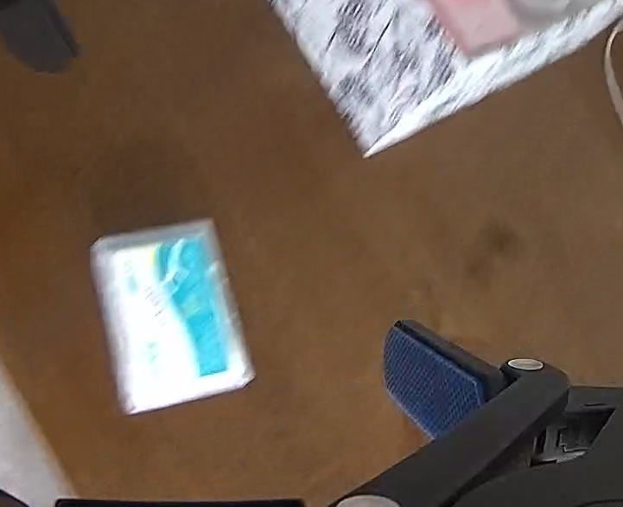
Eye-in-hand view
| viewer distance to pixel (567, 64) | 49cm |
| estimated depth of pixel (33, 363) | 29cm |
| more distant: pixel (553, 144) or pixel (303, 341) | pixel (553, 144) |
